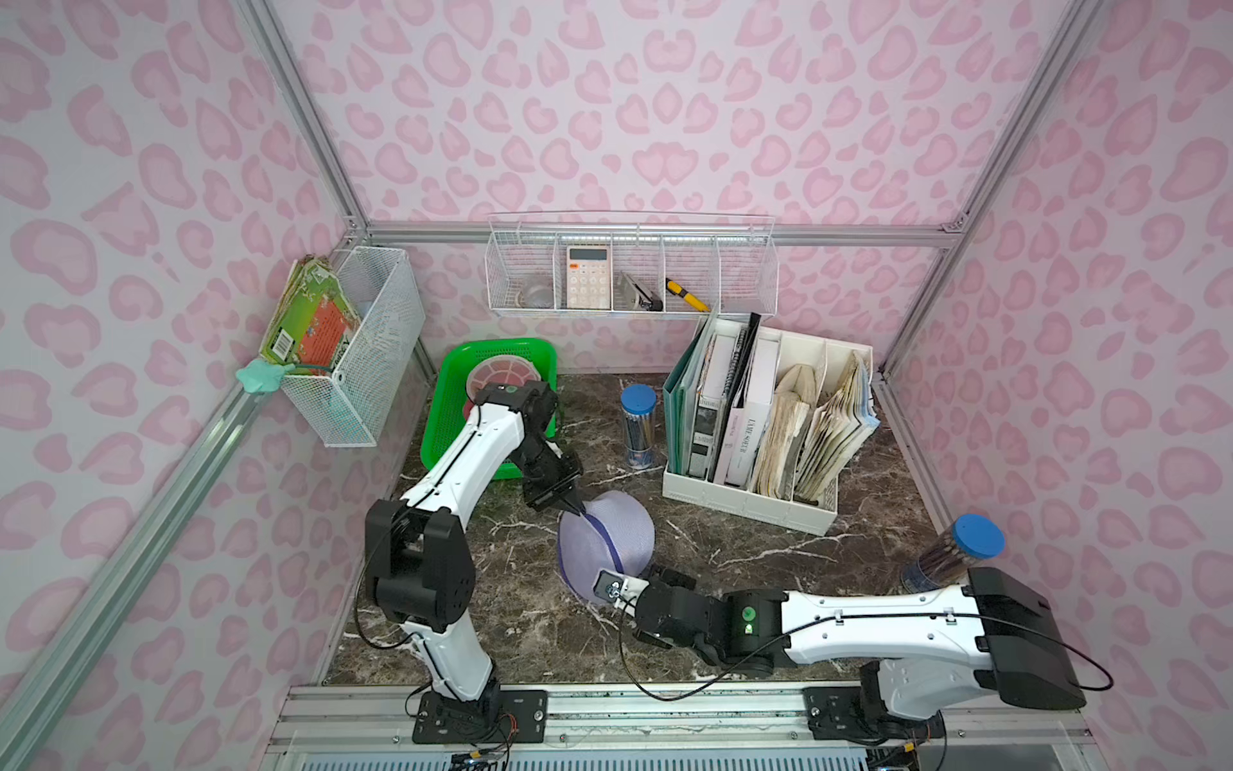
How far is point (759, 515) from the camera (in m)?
0.955
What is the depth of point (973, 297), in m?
0.971
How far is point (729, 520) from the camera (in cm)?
96.7
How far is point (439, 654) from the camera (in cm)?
55.6
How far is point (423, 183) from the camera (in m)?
0.907
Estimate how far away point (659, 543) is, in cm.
93.5
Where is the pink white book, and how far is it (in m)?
(748, 424), 0.856 m
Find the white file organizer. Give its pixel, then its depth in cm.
(771, 419), 87.1 cm
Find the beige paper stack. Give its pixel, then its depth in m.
(773, 475), 0.894 m
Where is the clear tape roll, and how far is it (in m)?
(538, 296), 0.953 m
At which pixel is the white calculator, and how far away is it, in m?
(588, 267), 0.961 m
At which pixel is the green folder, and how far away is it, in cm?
(679, 385), 76.6 cm
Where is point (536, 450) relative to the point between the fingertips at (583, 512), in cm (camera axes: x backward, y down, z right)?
10.4, -11.4, -5.8
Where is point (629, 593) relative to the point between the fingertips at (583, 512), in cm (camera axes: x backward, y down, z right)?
19.7, 6.2, 7.9
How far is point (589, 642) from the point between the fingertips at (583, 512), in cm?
22.6
